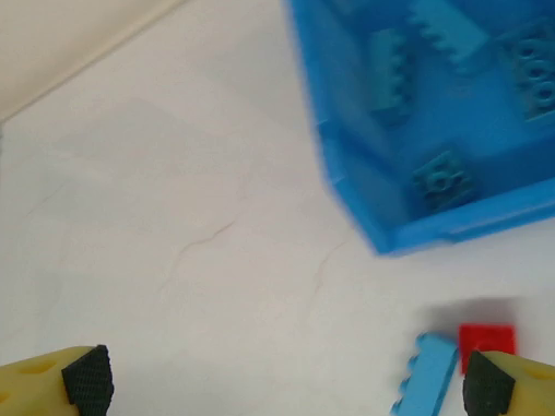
Prompt: If you measured from the camera, would the loose light blue brick @ (426, 381) or the spot at pixel (165, 284) be closer? Reply in plain English.
Response: In this photo, of the loose light blue brick @ (426, 381) and the spot at pixel (165, 284), the one closer to the camera is the loose light blue brick @ (426, 381).

Prompt: What is the Euclidean distance between the red brick @ (486, 341) and the spot at pixel (165, 284)? I need it in m. Reply in plain English.
Response: The distance separating the red brick @ (486, 341) and the spot at pixel (165, 284) is roughly 0.310 m.

Prompt: Depth of the spot at pixel (462, 50) from the viewer? I need it in m. Reply in plain English.
Response: The spot at pixel (462, 50) appears at a camera distance of 0.291 m.

Prompt: how far away is the red brick @ (486, 341) from the camera in this shot
I need it in m. Reply in plain English.
Response: In camera coordinates, the red brick @ (486, 341) has a depth of 0.257 m.

Prompt: how far away is the spot at pixel (258, 15) from the camera in this shot
I need it in m. Reply in plain English.
Response: The distance between the camera and the spot at pixel (258, 15) comes out to 0.449 m.

Prompt: What distance separates the loose light blue brick @ (426, 381) from the spot at pixel (258, 15)? I need it in m. Reply in plain English.
Response: The Euclidean distance from the loose light blue brick @ (426, 381) to the spot at pixel (258, 15) measures 0.377 m.

